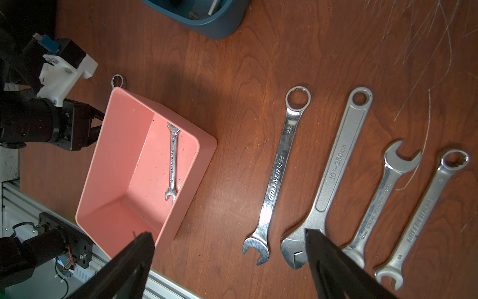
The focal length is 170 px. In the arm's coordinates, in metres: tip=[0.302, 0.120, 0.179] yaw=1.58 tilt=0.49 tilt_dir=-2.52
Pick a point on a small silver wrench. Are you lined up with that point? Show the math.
Small silver wrench: pixel (390, 269)
Where the gripper would land: (267, 176)
Gap right in the image: about 0.157 m
Gap up in the image: about -0.099 m
Image right, in the arm's axes = (cos(yaw), sin(yaw)) = (cos(1.58), sin(1.58)) = (-0.009, 1.000)
Image up, in the arm's axes = (-sin(yaw), cos(yaw)) = (-1.000, -0.009)
Move = gap right * image right + gap up * image up = 0.157 * (-0.009, 1.000) + (-0.099) * (-1.000, -0.009) = (0.098, 0.158) m
New position = tip + move = (0.302, 0.120) + (0.098, 0.158) = (0.400, 0.278) m
Distance to move = sqrt(0.098^2 + 0.158^2) = 0.186 m
Lined up (within 0.02 m)? 0.186 >= 0.02, so no
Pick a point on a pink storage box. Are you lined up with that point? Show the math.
Pink storage box: pixel (123, 207)
Where the gripper would land: (267, 176)
Gap right in the image: about -0.292 m
Gap up in the image: about -0.081 m
Image right, in the arm's axes = (cos(yaw), sin(yaw)) = (cos(1.58), sin(1.58)) = (-0.009, 1.000)
Image up, in the arm's axes = (-sin(yaw), cos(yaw)) = (-1.000, -0.009)
Move = gap right * image right + gap up * image up = -0.292 * (-0.009, 1.000) + (-0.081) * (-1.000, -0.009) = (0.084, -0.291) m
New position = tip + move = (0.302, 0.120) + (0.084, -0.291) = (0.386, -0.171) m
Distance to move = sqrt(0.084^2 + (-0.291)^2) = 0.303 m
Lined up (within 0.02 m)? 0.303 >= 0.02, so no
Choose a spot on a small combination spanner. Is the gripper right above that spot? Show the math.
Small combination spanner: pixel (171, 176)
Where the gripper would land: (267, 176)
Gap right in the image: about -0.174 m
Gap up in the image: about -0.012 m
Image right, in the arm's axes = (cos(yaw), sin(yaw)) = (cos(1.58), sin(1.58)) = (-0.009, 1.000)
Image up, in the arm's axes = (-sin(yaw), cos(yaw)) = (-1.000, -0.009)
Move = gap right * image right + gap up * image up = -0.174 * (-0.009, 1.000) + (-0.012) * (-1.000, -0.009) = (0.014, -0.174) m
New position = tip + move = (0.302, 0.120) + (0.014, -0.174) = (0.316, -0.054) m
Distance to move = sqrt(0.014^2 + (-0.174)^2) = 0.175 m
Lined up (within 0.02 m)? 0.175 >= 0.02, so no
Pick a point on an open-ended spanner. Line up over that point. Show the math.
Open-ended spanner: pixel (256, 241)
Where the gripper would land: (267, 176)
Gap right in the image: about -0.015 m
Gap up in the image: about -0.099 m
Image right, in the arm's axes = (cos(yaw), sin(yaw)) = (cos(1.58), sin(1.58)) = (-0.009, 1.000)
Image up, in the arm's axes = (-sin(yaw), cos(yaw)) = (-1.000, -0.009)
Move = gap right * image right + gap up * image up = -0.015 * (-0.009, 1.000) + (-0.099) * (-1.000, -0.009) = (0.099, -0.014) m
New position = tip + move = (0.302, 0.120) + (0.099, -0.014) = (0.401, 0.106) m
Distance to move = sqrt(0.099^2 + (-0.014)^2) = 0.100 m
Lined up already (within 0.02 m)? 0.100 >= 0.02, so no
